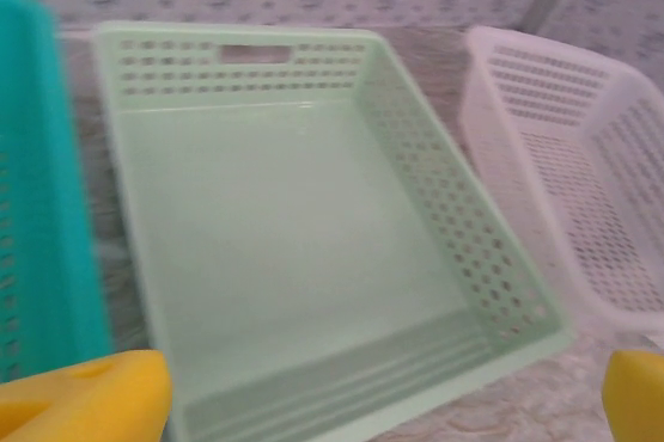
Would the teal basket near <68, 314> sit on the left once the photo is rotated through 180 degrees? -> no
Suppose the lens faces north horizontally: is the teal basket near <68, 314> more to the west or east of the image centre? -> west
